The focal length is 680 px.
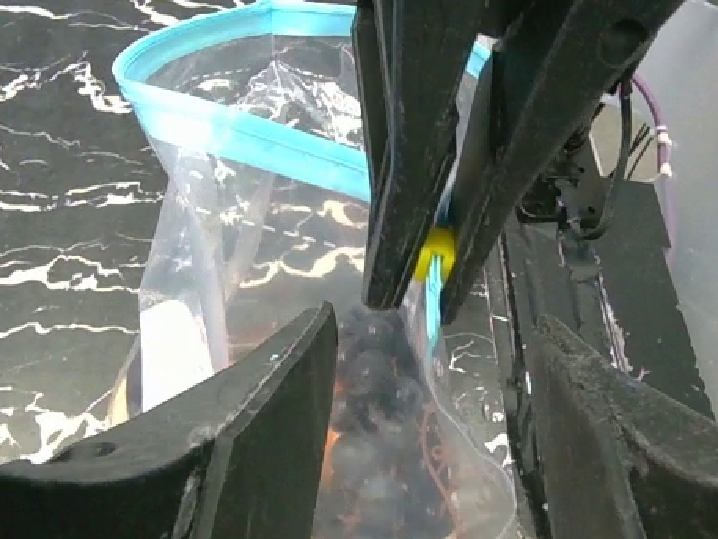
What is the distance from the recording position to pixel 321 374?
138mm

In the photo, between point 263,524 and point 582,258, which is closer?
point 263,524

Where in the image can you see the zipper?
(241, 134)

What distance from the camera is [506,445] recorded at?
1.242ft

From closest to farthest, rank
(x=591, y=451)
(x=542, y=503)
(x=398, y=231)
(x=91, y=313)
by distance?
(x=591, y=451) < (x=398, y=231) < (x=542, y=503) < (x=91, y=313)

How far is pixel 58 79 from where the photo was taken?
0.51 m

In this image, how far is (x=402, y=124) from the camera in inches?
5.17

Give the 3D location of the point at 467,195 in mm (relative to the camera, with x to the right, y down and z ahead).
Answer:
(24, -16, 149)

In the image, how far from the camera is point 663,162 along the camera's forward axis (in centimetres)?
52.0

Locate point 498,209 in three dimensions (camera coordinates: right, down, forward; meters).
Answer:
(0.030, -0.013, 0.142)

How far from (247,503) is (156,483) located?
2.7cm

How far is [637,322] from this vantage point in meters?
0.43

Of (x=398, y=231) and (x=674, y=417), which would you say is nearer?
(x=674, y=417)

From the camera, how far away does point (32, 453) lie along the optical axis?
14.14 inches

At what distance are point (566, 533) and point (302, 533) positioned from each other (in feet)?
0.15

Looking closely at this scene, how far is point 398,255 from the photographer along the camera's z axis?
0.15 metres

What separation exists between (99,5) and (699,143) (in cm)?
51.1

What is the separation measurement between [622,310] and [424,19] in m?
0.37
